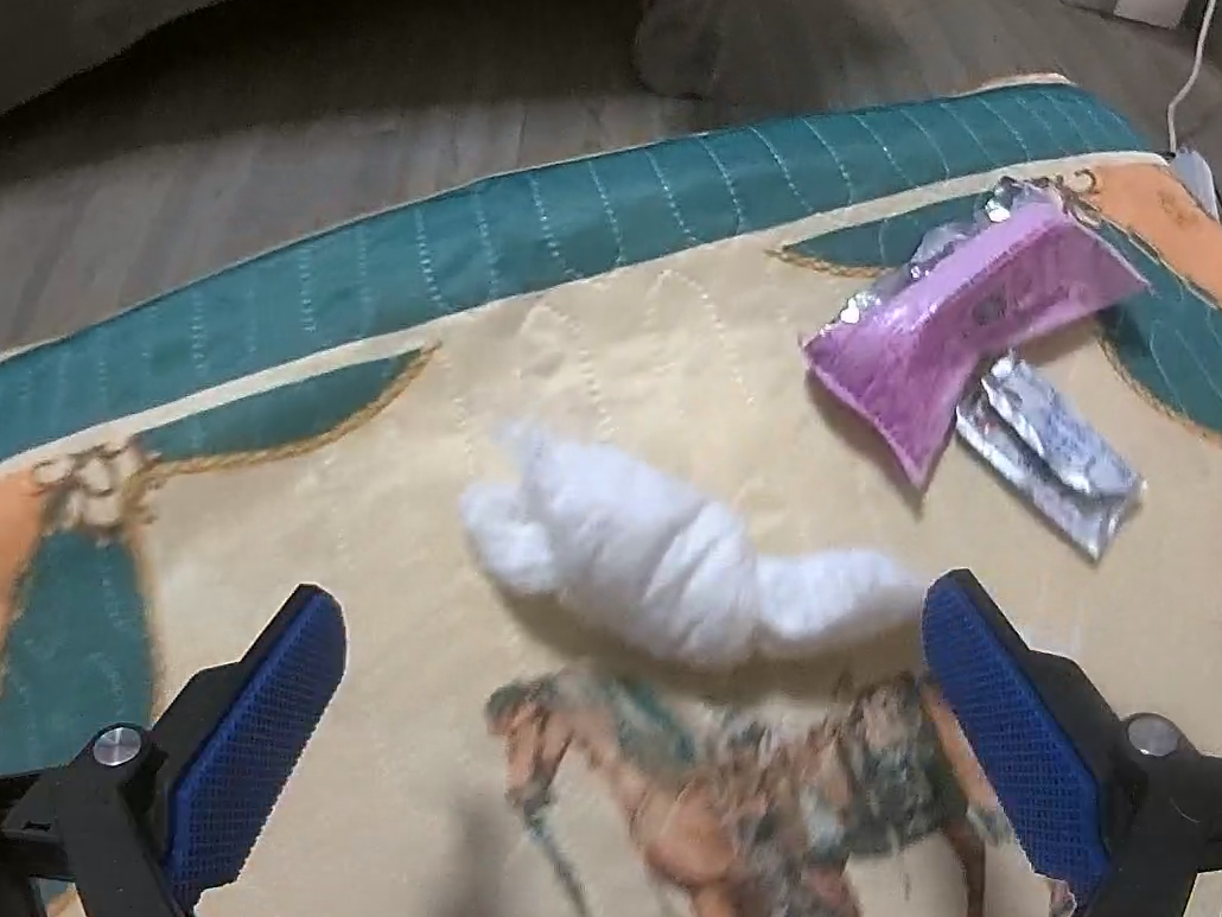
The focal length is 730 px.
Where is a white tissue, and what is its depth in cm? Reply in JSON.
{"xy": [651, 562], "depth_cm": 14.1}
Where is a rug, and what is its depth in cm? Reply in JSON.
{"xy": [290, 418], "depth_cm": 18.4}
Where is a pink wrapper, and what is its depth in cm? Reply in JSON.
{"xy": [1035, 273], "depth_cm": 18.4}
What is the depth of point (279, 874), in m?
0.128
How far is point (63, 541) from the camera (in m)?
0.163
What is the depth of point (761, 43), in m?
0.673
